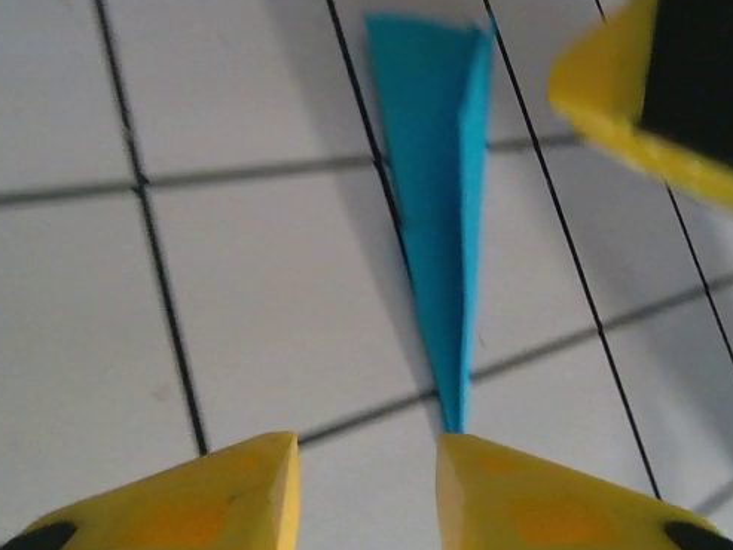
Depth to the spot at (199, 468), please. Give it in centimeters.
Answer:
Approximately 7.8 cm
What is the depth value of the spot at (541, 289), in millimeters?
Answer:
Approximately 282 mm
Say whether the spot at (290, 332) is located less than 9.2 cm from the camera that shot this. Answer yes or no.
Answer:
No
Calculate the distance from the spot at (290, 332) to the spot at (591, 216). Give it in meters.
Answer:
Approximately 0.182 m
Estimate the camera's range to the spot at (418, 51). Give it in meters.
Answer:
Approximately 0.274 m
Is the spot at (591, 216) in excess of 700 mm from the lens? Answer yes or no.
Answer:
No
